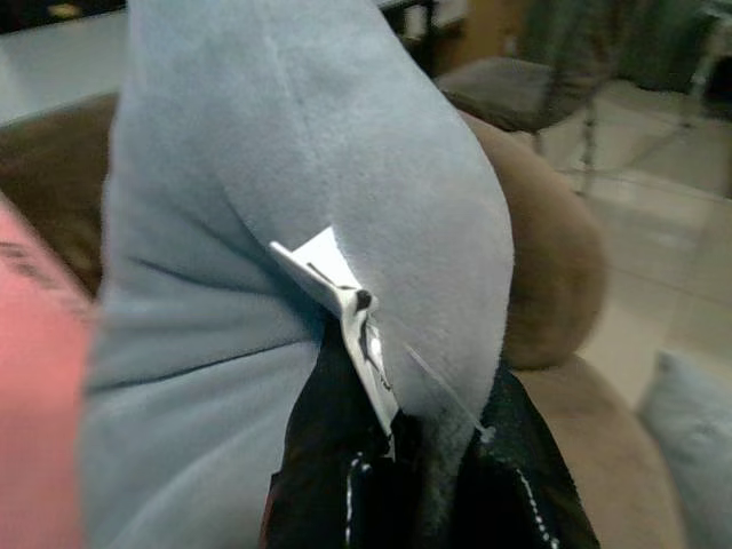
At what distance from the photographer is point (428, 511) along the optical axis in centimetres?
6.1

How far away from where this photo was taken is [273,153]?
8.9 centimetres

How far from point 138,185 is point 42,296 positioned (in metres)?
0.338

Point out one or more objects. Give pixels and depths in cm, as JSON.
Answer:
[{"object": "white tag", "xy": [344, 310], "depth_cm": 6.9}]

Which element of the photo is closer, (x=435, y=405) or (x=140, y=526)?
(x=435, y=405)

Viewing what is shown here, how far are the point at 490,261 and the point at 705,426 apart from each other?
25.34 inches

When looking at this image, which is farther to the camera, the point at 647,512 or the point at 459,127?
the point at 647,512

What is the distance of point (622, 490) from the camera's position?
1.624ft

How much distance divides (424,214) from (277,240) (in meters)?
0.029

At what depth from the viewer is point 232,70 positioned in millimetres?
95

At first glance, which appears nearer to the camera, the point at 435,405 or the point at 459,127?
the point at 435,405

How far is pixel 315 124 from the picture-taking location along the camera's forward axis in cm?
8.6

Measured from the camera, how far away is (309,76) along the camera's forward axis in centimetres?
9.0

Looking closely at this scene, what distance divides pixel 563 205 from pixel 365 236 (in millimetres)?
524

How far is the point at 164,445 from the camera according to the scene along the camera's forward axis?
0.367 feet

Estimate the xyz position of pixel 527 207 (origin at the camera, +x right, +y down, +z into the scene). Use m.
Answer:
(0.185, -0.073, 0.528)

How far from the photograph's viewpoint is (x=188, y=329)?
0.384ft

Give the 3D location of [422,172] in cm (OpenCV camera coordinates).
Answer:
(1.0, -1.7, 8.1)
